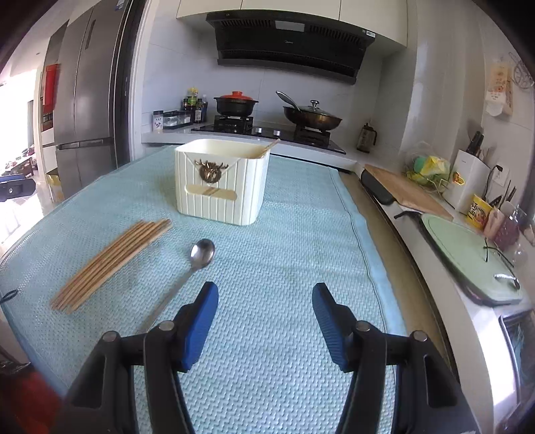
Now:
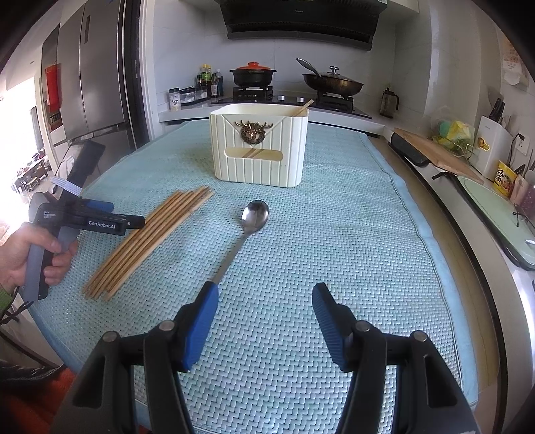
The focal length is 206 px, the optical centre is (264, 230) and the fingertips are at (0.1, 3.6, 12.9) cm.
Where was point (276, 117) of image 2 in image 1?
[232, 158]
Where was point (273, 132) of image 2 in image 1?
[228, 172]
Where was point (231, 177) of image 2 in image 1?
[190, 211]
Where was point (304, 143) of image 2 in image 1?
[260, 183]
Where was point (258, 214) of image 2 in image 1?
[205, 252]
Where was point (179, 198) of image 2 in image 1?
[141, 228]
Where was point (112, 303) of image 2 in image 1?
[74, 316]
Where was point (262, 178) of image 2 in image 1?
[217, 216]
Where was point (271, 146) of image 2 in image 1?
[226, 186]
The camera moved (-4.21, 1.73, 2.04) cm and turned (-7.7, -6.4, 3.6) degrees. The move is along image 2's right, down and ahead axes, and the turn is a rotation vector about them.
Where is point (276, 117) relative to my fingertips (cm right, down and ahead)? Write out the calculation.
Same point in image 1: (232, 158)
Lens distortion: too large to triangulate
Estimated depth ~ 26.6 cm
Right of the camera ~ 1.7 cm
Down from the camera ~ -16.5 cm
Offset = (right, down, depth) - fingertips = (1.7, -16.5, 26.6) - (0.1, 3.6, 12.9) = (1.6, -20.1, 13.7) cm
Between the fingers? no
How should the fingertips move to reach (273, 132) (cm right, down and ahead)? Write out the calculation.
Same point in image 1: (228, 172)
Lens distortion: too large to triangulate
Estimated depth ~ 28.2 cm
Right of the camera ~ 1.4 cm
Down from the camera ~ -14.8 cm
Offset = (right, down, depth) - fingertips = (1.4, -14.8, 28.2) - (0.1, 3.6, 12.9) = (1.3, -18.4, 15.3) cm
Between the fingers? no
